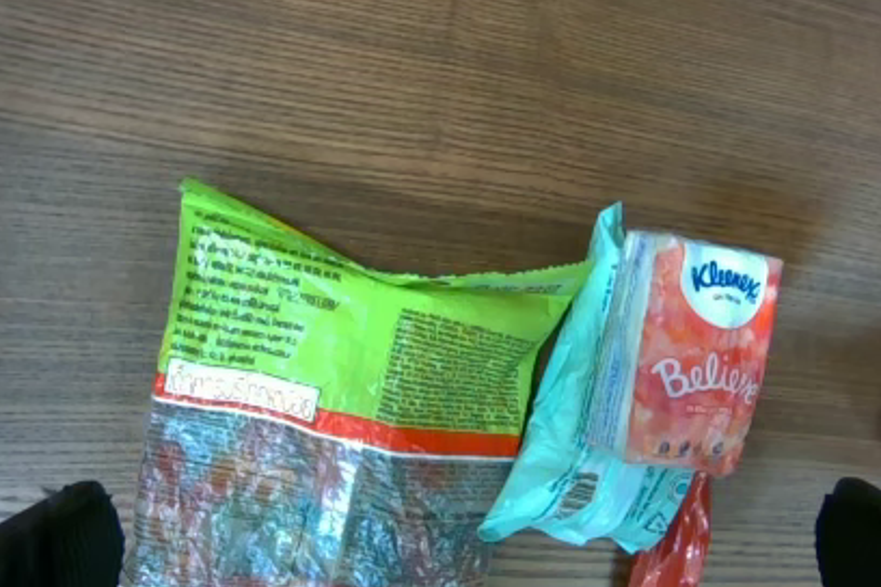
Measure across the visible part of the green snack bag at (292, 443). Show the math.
Physical size ≈ 12.1 cm
Edge pixels: (150, 419), (503, 481)
Apparent size = √((503 − 150)² + (481 − 419)²) = 358 px
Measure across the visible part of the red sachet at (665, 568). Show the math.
Physical size ≈ 2.7 cm
Edge pixels: (634, 562), (700, 575)
Apparent size = √((700 − 634)² + (575 − 562)²) = 67 px
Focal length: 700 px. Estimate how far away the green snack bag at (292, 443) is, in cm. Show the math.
Distance from the camera = focal length × physical size / apparent size = 700 × 12.1 / 358 = 23.7 cm
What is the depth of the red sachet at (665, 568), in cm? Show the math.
Distance from the camera = focal length × physical size / apparent size = 700 × 2.7 / 67 = 28.2 cm
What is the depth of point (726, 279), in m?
0.221
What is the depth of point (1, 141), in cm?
22.6
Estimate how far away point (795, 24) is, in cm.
30.5
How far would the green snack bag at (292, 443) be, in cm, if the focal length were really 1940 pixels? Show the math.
Distance from the camera = focal length × physical size / apparent size = 1940 × 12.1 / 358 = 65.6 cm
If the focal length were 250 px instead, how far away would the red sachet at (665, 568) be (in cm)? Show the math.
Distance from the camera = focal length × physical size / apparent size = 250 × 2.7 / 67 = 10.1 cm
